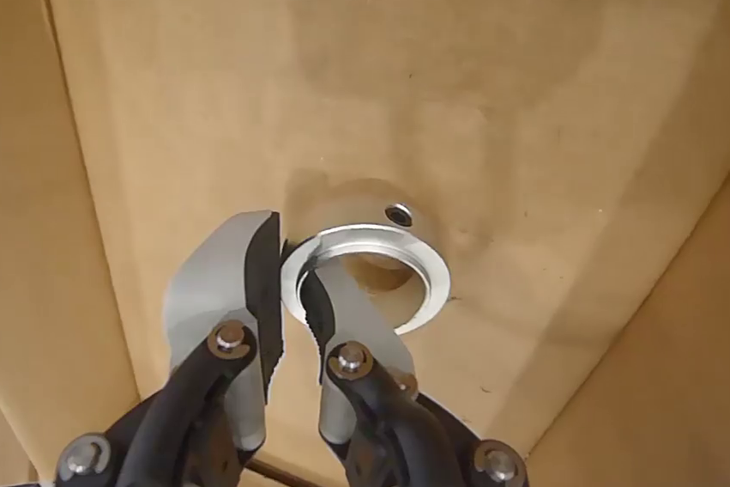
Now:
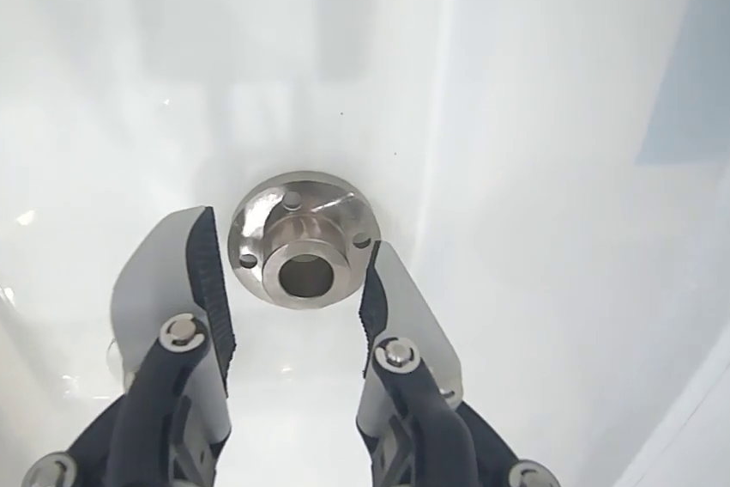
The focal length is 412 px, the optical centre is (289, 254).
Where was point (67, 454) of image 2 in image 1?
on the gripper
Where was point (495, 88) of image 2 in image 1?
out of view
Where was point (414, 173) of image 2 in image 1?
out of view
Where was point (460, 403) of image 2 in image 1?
on the gripper
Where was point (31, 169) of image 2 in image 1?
out of view
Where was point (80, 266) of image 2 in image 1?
out of view
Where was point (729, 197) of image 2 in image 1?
out of view
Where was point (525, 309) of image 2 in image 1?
out of view
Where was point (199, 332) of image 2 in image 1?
on the gripper
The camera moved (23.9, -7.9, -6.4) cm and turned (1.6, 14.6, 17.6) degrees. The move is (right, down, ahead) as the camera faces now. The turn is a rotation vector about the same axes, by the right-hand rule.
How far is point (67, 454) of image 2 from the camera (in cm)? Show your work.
In image 1: it moves with the camera, so can't triangulate
Depth ≈ 7.2 cm
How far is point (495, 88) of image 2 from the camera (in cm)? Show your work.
In image 1: out of view, so can't triangulate
Depth ≈ 12.9 cm
